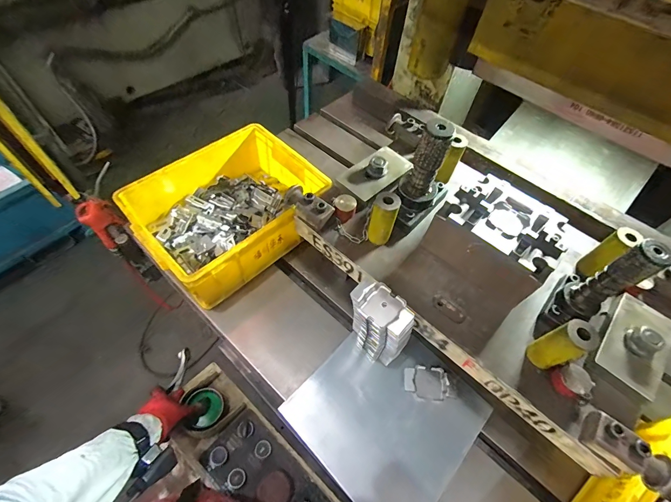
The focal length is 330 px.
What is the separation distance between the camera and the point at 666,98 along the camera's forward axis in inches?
9.17

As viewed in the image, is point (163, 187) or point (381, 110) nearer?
point (163, 187)

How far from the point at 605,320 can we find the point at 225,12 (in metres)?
2.699

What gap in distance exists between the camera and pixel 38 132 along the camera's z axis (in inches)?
24.72

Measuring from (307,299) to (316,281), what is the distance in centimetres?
4.5

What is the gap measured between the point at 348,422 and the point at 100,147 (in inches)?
99.92

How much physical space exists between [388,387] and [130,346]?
1517mm

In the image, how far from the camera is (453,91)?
918mm

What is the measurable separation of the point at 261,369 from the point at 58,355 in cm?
154.6

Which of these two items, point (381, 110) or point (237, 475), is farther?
point (381, 110)

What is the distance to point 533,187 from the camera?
82.0cm

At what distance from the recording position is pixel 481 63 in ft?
1.058

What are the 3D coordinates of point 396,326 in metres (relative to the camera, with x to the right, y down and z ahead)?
(0.083, 0.102, 0.446)

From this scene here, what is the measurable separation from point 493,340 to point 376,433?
247 millimetres

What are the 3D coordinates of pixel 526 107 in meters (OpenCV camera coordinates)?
(0.659, -0.494, 1.137)

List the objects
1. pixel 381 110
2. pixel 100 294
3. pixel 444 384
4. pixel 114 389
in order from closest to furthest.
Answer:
pixel 444 384, pixel 381 110, pixel 114 389, pixel 100 294

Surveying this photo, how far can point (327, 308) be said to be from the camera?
67.8cm

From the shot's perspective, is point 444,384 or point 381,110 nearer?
point 444,384

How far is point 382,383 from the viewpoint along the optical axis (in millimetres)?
590

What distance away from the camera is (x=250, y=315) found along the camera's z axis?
2.113 ft

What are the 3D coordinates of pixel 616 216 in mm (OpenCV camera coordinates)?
(647, -79, 759)

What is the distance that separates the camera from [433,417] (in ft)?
1.835

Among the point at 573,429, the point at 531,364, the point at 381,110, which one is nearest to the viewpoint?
the point at 573,429
